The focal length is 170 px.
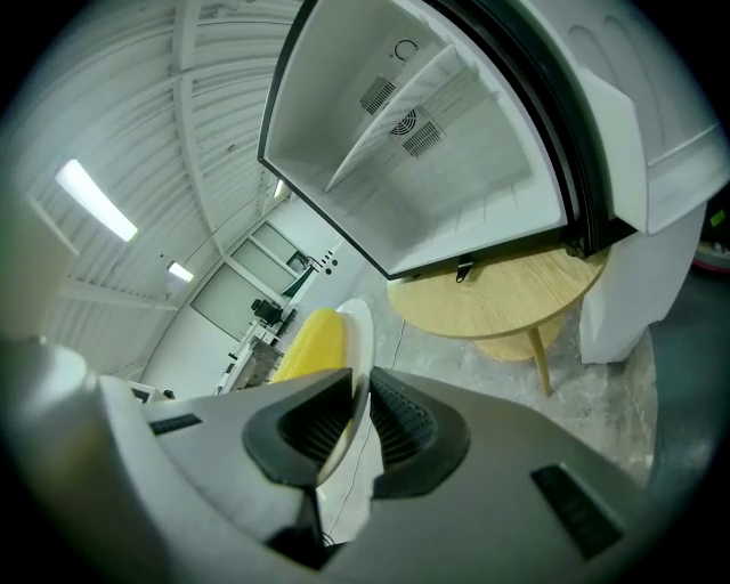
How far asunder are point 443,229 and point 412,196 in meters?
0.160

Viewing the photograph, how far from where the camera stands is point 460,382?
0.781 meters

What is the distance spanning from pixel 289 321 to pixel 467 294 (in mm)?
5095

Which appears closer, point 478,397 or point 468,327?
point 478,397

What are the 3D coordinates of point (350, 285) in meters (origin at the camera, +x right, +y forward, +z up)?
(-0.246, 2.891, 0.051)

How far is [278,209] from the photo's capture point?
4.648 metres

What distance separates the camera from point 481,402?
0.062m

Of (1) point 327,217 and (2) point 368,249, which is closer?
(1) point 327,217

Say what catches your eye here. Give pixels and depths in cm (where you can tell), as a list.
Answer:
- corn [309, 346]: 13.1 cm
- plate [353, 355]

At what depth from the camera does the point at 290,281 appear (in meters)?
5.000

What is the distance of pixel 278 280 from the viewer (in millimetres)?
4866

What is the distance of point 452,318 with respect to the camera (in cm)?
27.6

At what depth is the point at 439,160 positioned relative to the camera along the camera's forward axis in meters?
0.338

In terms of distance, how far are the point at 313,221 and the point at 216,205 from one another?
2796 millimetres

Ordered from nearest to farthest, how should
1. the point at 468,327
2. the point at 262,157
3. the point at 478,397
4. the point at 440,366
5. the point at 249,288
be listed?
1. the point at 478,397
2. the point at 468,327
3. the point at 262,157
4. the point at 440,366
5. the point at 249,288

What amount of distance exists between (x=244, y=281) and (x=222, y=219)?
6.421 feet

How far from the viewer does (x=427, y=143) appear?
31.8 cm

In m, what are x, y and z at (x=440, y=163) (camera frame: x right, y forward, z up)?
(0.182, 0.343, 0.302)
